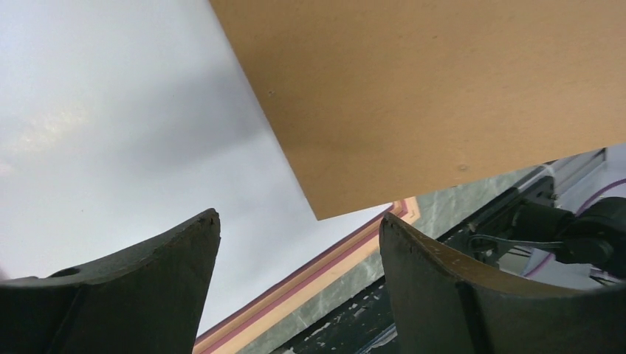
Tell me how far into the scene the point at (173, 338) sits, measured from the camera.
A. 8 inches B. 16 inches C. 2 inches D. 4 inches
D
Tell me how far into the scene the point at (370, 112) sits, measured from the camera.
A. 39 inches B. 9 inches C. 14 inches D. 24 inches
B
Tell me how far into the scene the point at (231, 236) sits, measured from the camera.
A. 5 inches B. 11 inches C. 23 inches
B
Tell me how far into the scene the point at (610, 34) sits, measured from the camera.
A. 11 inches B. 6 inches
B
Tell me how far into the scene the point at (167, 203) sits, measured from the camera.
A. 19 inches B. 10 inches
B
